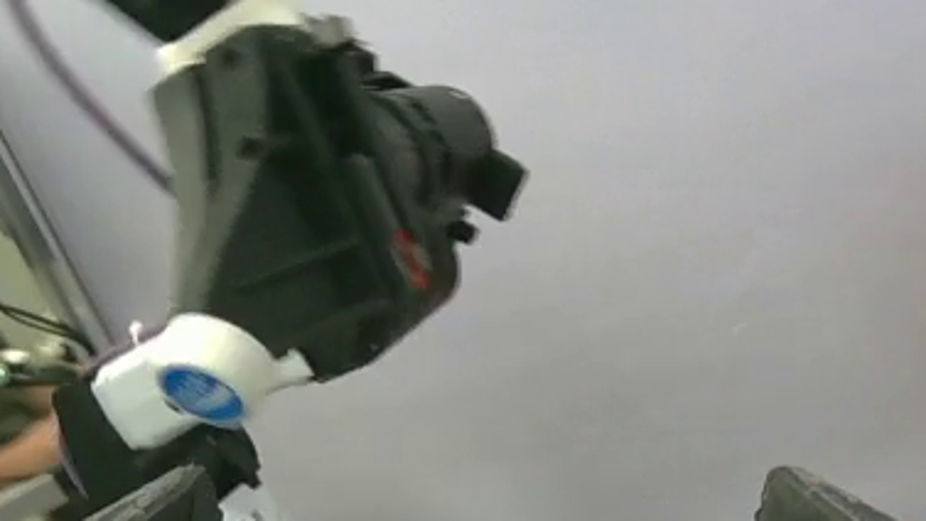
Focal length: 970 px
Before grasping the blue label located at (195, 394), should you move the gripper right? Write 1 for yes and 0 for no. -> 0
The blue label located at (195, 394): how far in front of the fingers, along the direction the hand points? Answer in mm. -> Approximately 75 mm
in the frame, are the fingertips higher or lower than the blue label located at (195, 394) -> Lower
